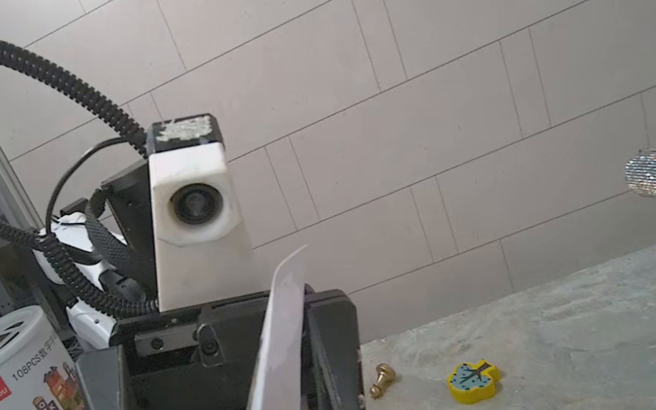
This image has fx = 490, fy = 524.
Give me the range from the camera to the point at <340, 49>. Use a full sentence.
Relative to the camera, the point at <340, 49> sits at a depth of 690 mm.
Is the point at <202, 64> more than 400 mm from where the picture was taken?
yes
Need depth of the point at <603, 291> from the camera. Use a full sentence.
The estimated depth of the point at <603, 291> from the camera is 670 mm.
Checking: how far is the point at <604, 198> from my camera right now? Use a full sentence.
The image puts the point at <604, 198> at a depth of 770 mm.
